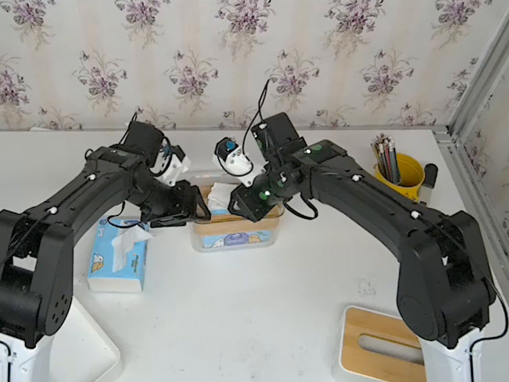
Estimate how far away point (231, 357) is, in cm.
87.7
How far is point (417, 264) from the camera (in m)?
0.532
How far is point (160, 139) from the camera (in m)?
0.850
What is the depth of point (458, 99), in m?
1.220
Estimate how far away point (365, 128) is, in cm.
127.0
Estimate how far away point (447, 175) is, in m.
1.152
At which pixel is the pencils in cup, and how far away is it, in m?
(384, 150), 0.970 m
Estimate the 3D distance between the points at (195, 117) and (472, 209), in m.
0.662
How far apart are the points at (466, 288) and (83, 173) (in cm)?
48.9
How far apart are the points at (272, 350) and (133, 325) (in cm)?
25.4
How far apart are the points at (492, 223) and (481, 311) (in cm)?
64.0
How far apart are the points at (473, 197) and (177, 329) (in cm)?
72.9
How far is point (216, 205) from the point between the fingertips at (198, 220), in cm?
5.8
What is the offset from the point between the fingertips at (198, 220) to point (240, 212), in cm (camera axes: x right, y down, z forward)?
7.7, -1.7, -4.1
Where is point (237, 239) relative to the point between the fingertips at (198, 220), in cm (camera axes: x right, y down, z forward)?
7.6, 4.1, 3.1
